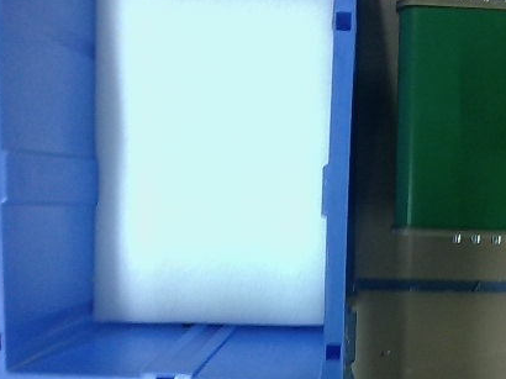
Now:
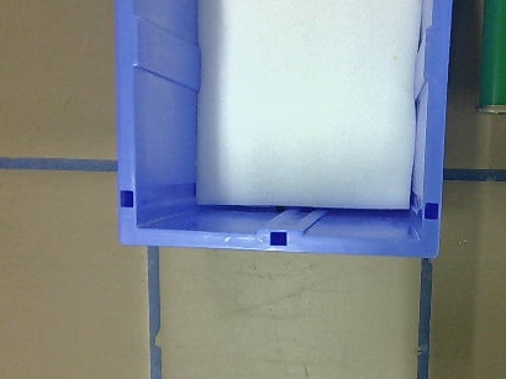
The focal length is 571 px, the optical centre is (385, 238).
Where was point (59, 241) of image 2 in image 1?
hidden
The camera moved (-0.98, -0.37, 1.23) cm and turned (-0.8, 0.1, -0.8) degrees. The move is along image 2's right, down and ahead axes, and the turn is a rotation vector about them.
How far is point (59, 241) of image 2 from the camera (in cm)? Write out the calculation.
Same point in image 1: hidden, so can't triangulate
Depth by eye: about 49.4 cm
